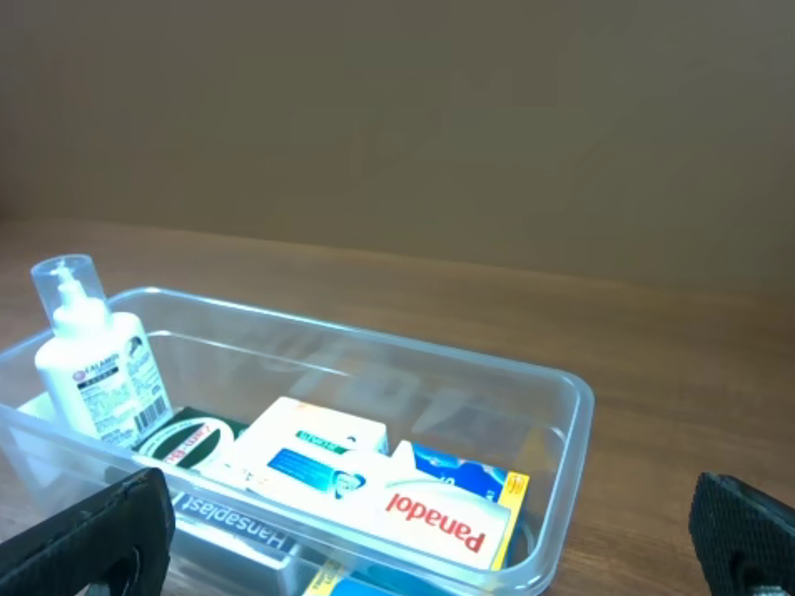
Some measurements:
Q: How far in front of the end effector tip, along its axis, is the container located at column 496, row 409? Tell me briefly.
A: Close to 18.0 cm.
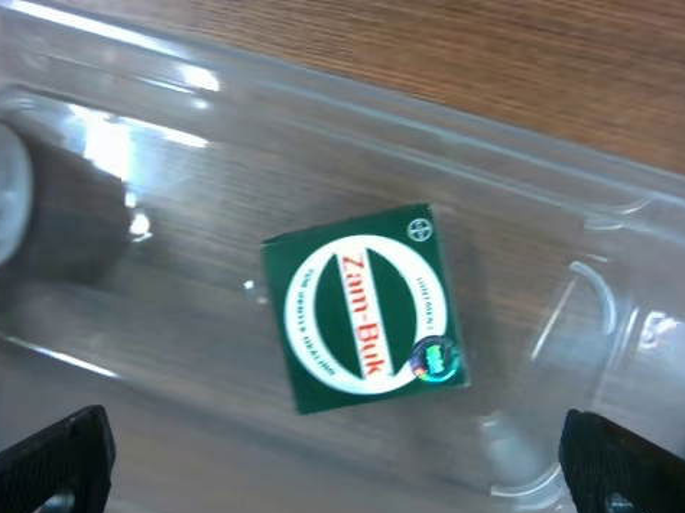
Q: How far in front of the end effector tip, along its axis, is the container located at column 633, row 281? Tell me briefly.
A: Close to 9.3 cm.
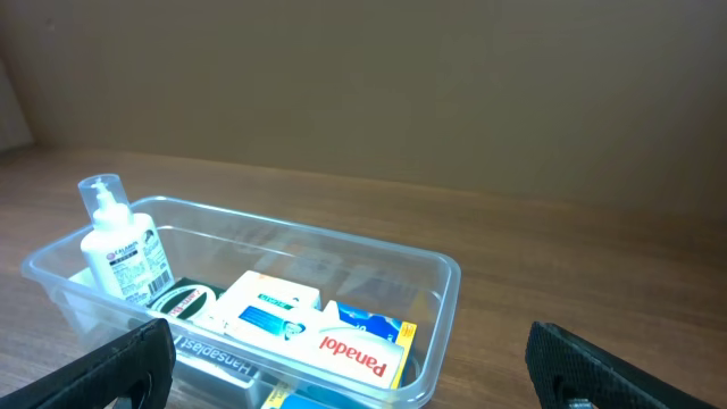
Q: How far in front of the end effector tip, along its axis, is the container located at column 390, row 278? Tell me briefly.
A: Close to 18.3 cm.
